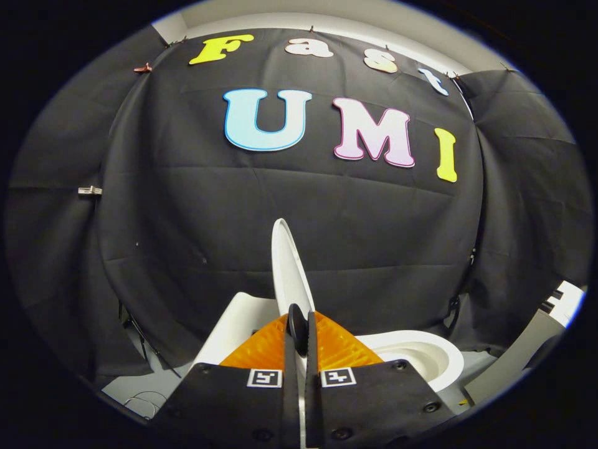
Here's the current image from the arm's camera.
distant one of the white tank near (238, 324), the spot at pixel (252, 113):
the spot at pixel (252, 113)
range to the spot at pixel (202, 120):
59.7cm
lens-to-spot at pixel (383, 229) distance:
76.4cm
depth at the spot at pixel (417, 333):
49.6cm
